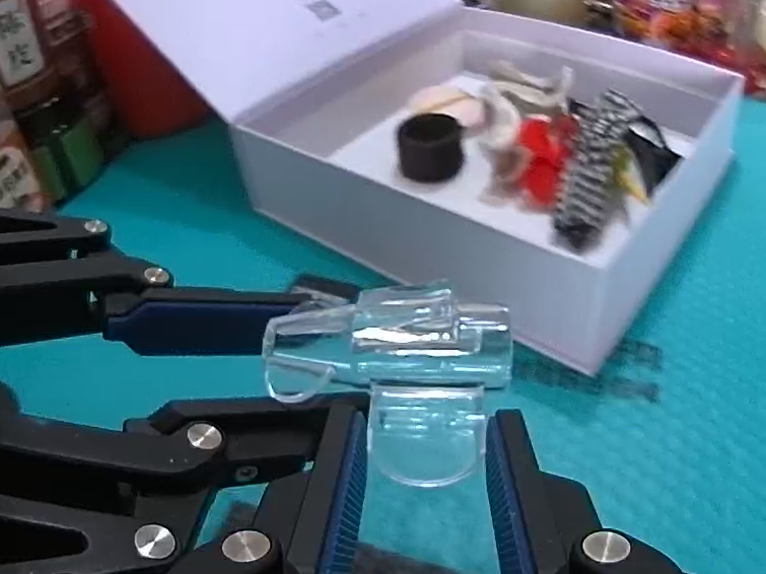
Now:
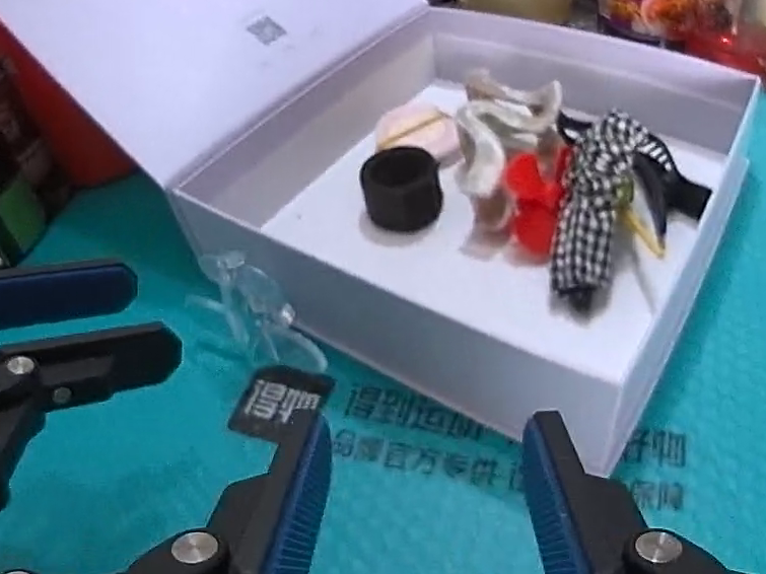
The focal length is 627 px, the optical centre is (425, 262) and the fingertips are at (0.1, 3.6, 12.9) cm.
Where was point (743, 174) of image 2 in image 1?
[726, 158]
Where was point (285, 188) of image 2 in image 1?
[332, 139]
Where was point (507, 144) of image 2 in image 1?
[523, 113]
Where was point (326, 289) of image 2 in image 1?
[361, 217]
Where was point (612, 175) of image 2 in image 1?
[607, 137]
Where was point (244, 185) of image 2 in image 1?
[298, 128]
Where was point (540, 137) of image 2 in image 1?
[551, 111]
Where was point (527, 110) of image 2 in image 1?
[541, 91]
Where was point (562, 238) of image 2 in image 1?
[564, 186]
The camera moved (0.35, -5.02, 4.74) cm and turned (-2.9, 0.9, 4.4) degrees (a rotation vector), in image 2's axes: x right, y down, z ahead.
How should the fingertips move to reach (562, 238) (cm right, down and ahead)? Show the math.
Same point in image 1: (564, 186)
Lens distortion: small
With the camera's turn undone = (564, 186) rotated by (2.9, -0.9, -4.4) degrees = (547, 144)
Disparity in y = 144 - 238 = -94 px
Pixels from centre = 144 - 262 = -118 px
Depth = (focal length * move down - pixels from centre * move ahead) / disparity = (627 * (-5.02) - (-118) * 4.74) / (-94) = (-3147.54 - (-559.32)) / (-94) = -2588.22 / (-94) = 27.5 cm
Right of the camera ~ 6.2 cm
Down from the camera ~ -1.1 cm
Offset = (right, down, depth) - fingertips = (6.2, -1.1, 27.5) - (0.1, 3.6, 12.9) = (6.1, -4.7, 14.6) cm
Between the fingers? no
